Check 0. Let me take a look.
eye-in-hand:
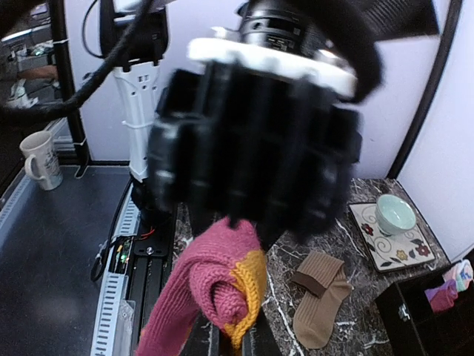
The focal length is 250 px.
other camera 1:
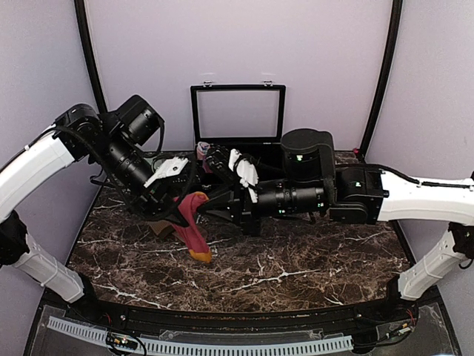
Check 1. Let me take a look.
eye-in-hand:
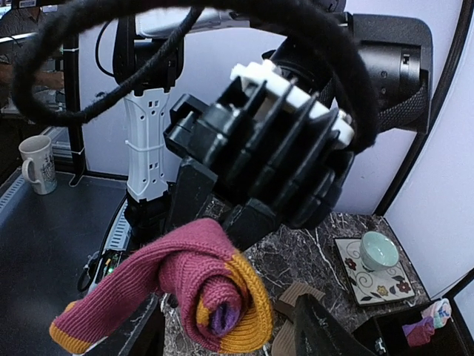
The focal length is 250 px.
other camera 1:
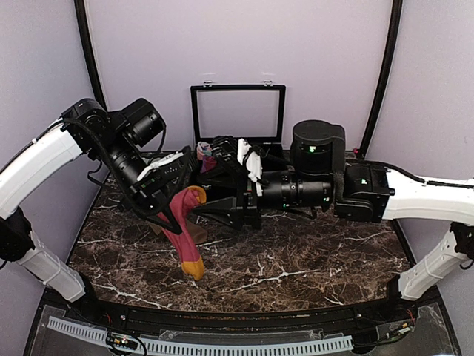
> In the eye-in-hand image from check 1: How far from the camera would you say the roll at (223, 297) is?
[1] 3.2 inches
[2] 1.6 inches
1
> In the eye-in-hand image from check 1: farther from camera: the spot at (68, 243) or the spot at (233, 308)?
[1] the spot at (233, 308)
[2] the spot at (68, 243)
2
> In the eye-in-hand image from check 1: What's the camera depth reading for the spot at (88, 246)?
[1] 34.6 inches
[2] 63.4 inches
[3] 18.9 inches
3
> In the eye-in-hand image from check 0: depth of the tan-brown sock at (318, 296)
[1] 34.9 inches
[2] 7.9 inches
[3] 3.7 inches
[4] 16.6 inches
4
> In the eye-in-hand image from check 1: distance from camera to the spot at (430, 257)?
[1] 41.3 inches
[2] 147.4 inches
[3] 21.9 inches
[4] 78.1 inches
3
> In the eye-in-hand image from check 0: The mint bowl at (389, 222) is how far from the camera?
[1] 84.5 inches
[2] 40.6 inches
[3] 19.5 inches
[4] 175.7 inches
3
